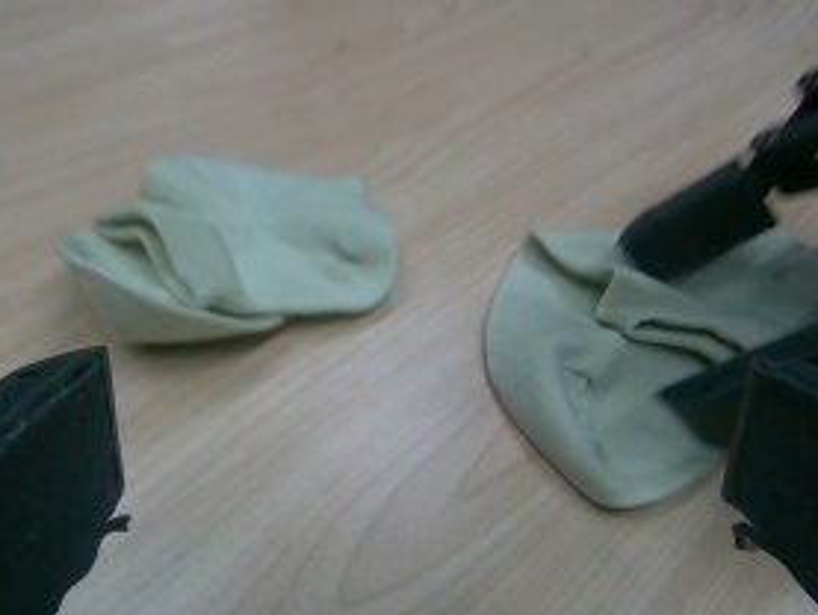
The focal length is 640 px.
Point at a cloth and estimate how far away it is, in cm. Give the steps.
Position in the image: (243, 246)
Endpoints: (68, 265), (384, 220)
Size in the image = sqrt((384 - 68)**2 + (265 - 220)**2) = 319 px
Real size ~ 9.6 cm
Depth = focal length * real size / size in the image = 640 * 9.6 / 319 = 19.3 cm
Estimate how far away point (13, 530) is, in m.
0.07
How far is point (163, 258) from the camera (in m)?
0.19
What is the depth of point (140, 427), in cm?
17.1
